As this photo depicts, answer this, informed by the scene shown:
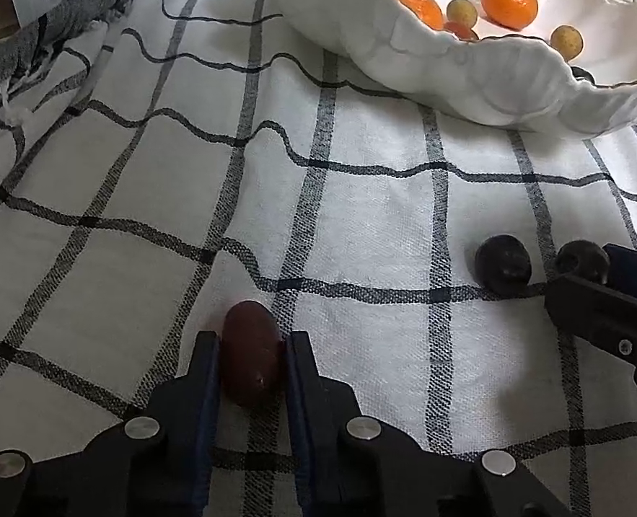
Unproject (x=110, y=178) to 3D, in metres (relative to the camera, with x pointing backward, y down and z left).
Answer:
(-0.164, -0.032, 0.084)

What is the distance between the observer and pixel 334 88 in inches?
8.49

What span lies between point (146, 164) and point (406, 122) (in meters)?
0.121

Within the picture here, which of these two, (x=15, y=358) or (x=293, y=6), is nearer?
(x=15, y=358)

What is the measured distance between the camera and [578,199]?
0.189m

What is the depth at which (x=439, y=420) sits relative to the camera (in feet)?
0.406

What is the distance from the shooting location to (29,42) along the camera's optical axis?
195 millimetres

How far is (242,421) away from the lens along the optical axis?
4.61 inches

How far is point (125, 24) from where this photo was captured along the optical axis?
8.67 inches

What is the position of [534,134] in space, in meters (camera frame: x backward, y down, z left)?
(-0.216, -0.065, -0.121)

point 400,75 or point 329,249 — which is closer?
point 329,249

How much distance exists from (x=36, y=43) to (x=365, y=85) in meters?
0.193

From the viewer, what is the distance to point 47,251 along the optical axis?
0.465ft

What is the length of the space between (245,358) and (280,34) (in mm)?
200

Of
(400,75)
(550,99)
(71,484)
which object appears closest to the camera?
(71,484)

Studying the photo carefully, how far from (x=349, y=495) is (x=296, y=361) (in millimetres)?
43

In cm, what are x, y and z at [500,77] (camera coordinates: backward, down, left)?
(-14.8, -6.6, -7.1)

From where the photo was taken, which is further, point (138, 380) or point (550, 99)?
point (550, 99)

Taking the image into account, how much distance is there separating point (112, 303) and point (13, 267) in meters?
0.045

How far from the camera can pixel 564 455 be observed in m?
0.119

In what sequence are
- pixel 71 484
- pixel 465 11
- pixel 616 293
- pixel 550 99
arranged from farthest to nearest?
pixel 465 11 > pixel 550 99 > pixel 616 293 > pixel 71 484

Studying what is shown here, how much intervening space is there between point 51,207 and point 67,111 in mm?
63

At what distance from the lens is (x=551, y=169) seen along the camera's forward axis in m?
0.201
